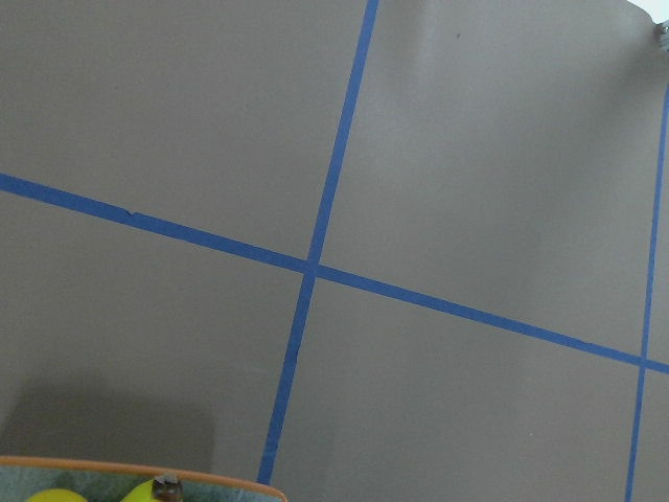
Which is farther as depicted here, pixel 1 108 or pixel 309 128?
pixel 309 128

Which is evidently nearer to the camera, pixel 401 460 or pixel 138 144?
pixel 138 144

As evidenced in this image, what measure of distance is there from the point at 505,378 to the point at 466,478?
95 mm

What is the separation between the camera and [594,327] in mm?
502

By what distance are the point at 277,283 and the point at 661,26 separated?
57.3 cm

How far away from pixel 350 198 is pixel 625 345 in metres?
0.356

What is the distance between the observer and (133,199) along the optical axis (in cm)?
32.5

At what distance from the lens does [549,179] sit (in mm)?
488

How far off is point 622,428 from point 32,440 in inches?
21.17

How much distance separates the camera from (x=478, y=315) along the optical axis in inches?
17.32

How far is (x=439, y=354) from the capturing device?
0.420 meters

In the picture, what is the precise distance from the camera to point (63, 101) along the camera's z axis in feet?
1.022

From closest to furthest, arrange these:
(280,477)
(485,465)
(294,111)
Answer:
(280,477) < (294,111) < (485,465)

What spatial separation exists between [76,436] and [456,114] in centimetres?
39.1

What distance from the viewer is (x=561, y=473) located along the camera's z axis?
47.0 cm

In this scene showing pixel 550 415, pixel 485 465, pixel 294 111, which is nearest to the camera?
pixel 294 111

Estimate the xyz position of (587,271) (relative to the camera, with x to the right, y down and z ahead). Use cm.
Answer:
(26.3, 1.9, 50.3)

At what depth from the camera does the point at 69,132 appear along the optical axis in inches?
12.29

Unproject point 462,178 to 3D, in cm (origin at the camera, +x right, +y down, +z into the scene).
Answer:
(11.7, -6.8, 44.2)

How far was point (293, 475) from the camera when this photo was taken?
359 millimetres

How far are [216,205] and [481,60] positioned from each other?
11.49 inches

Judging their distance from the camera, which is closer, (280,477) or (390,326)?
(280,477)

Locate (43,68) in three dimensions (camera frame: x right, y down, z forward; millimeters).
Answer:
(-186, -118, 308)
